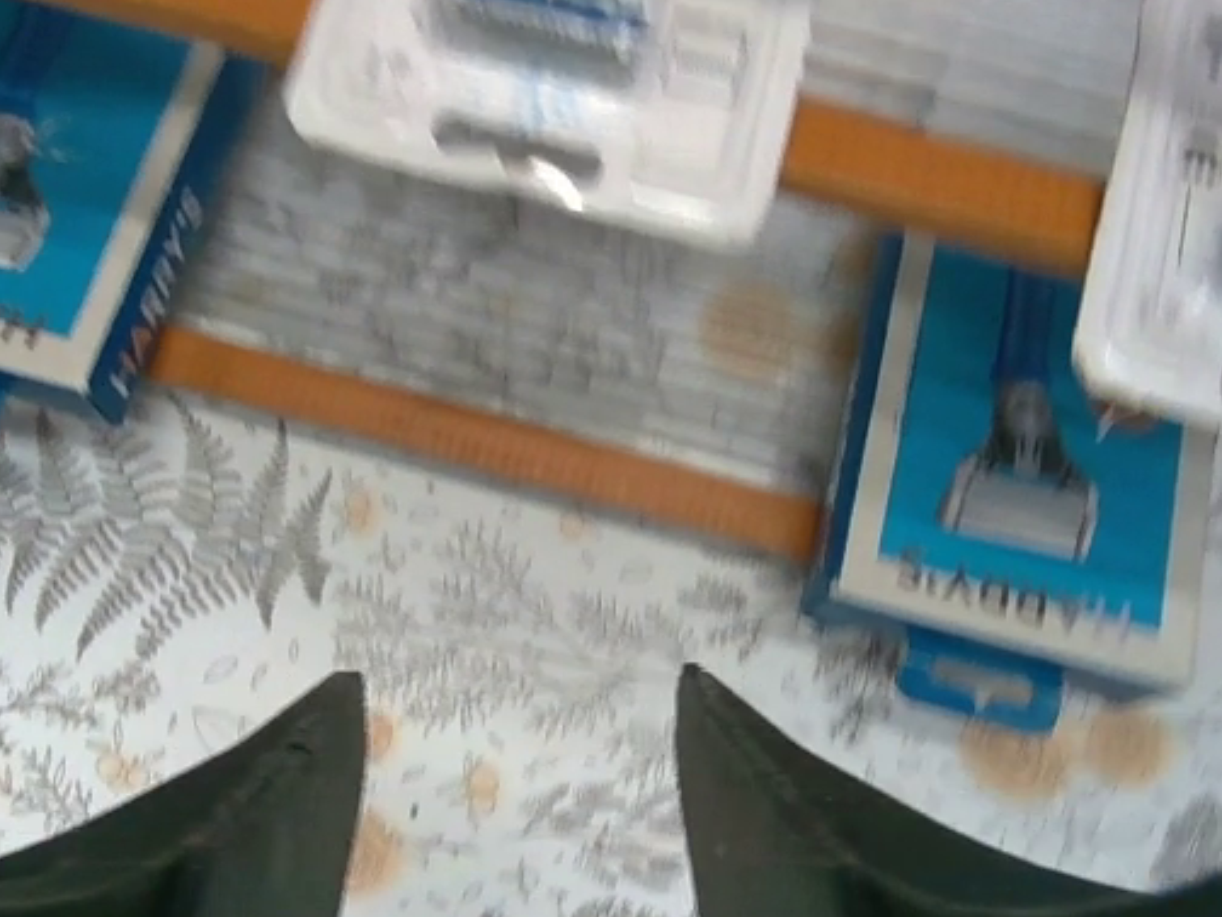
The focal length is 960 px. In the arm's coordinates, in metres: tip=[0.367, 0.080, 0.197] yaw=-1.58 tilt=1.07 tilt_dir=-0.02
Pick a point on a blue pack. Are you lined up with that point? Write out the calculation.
Blue pack: pixel (1017, 525)
Going straight down, the gripper lands at: (513, 731)
Error right in the picture ≈ 0.154 m
Error up in the picture ≈ 0.061 m
Picture right, in the arm's axes = (cos(yaw), sin(yaw)) = (cos(-1.58), sin(-1.58)) = (-0.009, -1.000)
Picture up, in the arm's axes = (-sin(yaw), cos(yaw)) = (1.000, -0.009)
Move = error right × picture right + error up × picture up = 0.154 × (-0.009, -1.000) + 0.061 × (1.000, -0.009) = (0.060, -0.155) m
Target = tip + move = (0.367, 0.080) + (0.060, -0.155) = (0.427, -0.075) m
Distance to move = √(0.060² + (-0.155)²) = 0.166 m
Lined up (within 0.02 m)? 0.166 ≥ 0.02, so no
